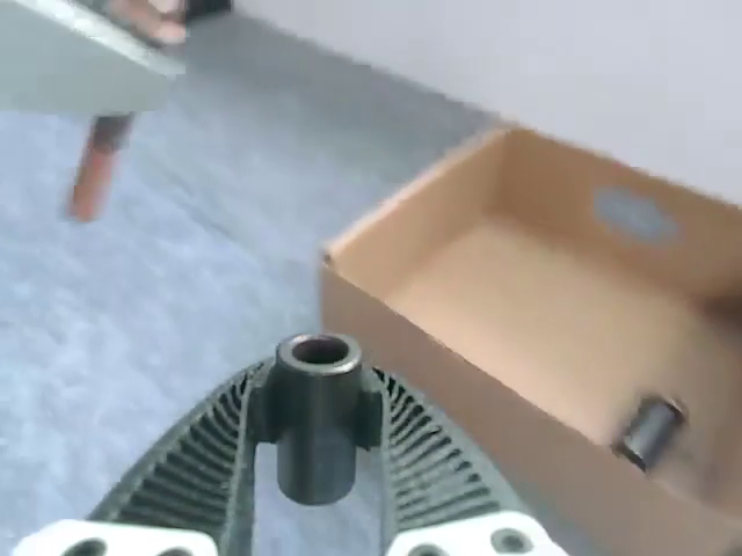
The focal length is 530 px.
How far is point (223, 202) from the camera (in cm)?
40.9
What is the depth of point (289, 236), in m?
0.377
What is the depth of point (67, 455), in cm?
23.9
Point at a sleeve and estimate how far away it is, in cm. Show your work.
Pixel: (315, 440)
Opposite edges: (311, 504), (315, 335)
Span in pixels = √((315 − 311)² + (504 − 335)²) = 169 px
Physical span ≈ 3.5 cm
Depth = focal length × physical span ÷ span in pixels = 530 × 3.5 ÷ 169 = 11.0 cm
